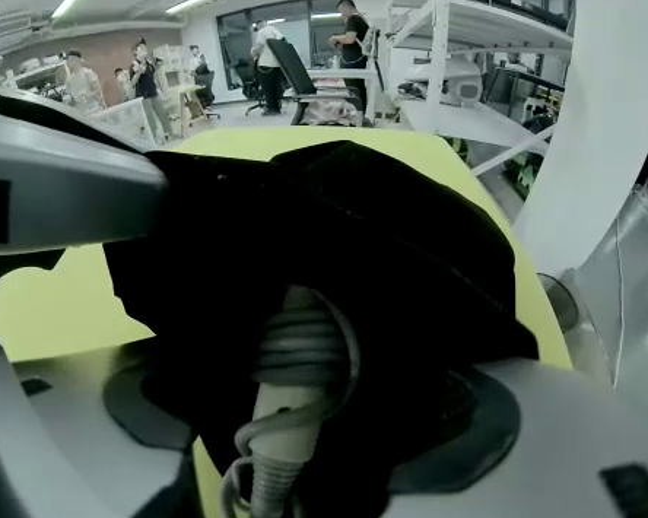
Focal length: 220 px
Q: Work out how far pixel (456, 159) is from the camera's viewpoint.
A: 12.8 inches
Q: From where this photo was taken, how far away is pixel (340, 130)?
A: 17.0 inches
Q: If I'm looking through this camera, how far away is pixel (170, 126)?
A: 98.3 inches
Q: Which one's further back, pixel (491, 130) or pixel (461, 145)?
A: pixel (461, 145)
